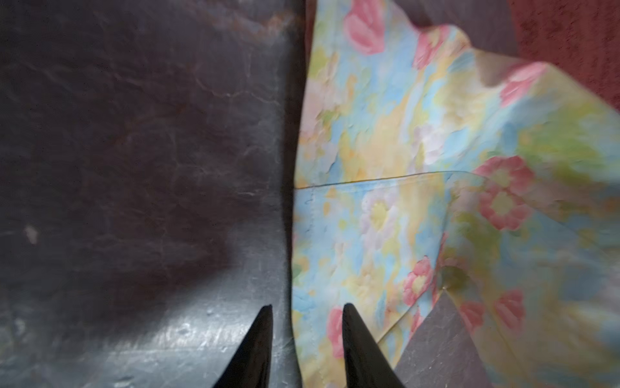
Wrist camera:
What left-right shift would put the TCP in line with the floral skirt? I need it in cm. A rough figure will do. Answer in JSON. Count right as positive.
=> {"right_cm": 14}
How far is the floral skirt in front of your fingers, counting only the direction they point? I need it in cm. A rough figure will do. Answer in JSON.
=> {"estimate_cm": 13}
